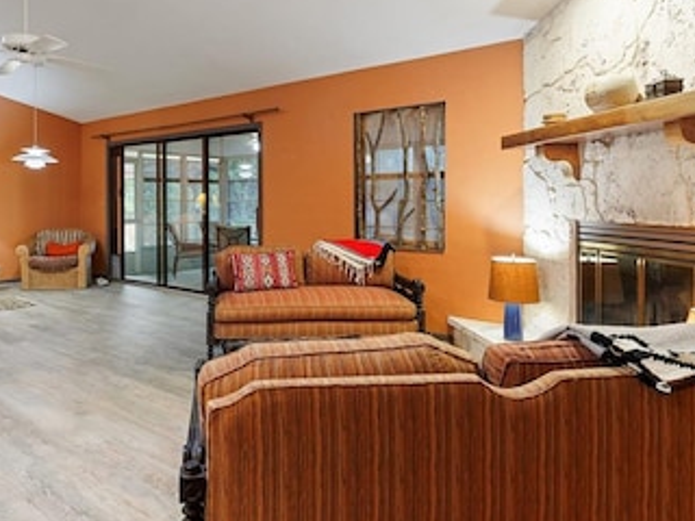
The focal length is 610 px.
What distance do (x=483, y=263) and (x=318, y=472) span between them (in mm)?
3730

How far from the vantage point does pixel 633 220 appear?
3430 mm

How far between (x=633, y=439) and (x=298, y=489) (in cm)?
79

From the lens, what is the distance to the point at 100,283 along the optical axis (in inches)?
321

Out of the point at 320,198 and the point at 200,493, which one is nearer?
the point at 200,493

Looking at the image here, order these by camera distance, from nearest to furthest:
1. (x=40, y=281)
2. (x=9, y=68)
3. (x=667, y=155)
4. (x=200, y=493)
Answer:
(x=200, y=493)
(x=667, y=155)
(x=9, y=68)
(x=40, y=281)

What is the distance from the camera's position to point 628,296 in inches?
142

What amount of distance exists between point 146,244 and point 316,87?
3681 mm

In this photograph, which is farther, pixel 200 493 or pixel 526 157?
pixel 526 157

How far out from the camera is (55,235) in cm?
805

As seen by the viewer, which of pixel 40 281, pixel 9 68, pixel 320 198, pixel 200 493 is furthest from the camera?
pixel 40 281

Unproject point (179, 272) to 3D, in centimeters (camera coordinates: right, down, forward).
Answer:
(-221, 14, 773)

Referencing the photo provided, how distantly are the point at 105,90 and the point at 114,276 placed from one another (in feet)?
9.05

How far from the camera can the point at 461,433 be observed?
1462 mm

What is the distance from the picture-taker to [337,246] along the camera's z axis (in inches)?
194

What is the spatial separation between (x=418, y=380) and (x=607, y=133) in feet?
7.76

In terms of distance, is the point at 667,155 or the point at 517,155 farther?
the point at 517,155

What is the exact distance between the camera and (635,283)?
11.6ft

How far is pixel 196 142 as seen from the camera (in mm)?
7293

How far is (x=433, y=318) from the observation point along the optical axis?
530 centimetres

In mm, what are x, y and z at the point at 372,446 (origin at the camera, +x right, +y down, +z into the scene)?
(46, 406, 1411)

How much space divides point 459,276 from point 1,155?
632cm

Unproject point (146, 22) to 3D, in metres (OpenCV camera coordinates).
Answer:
(-1.70, -2.00, 4.78)
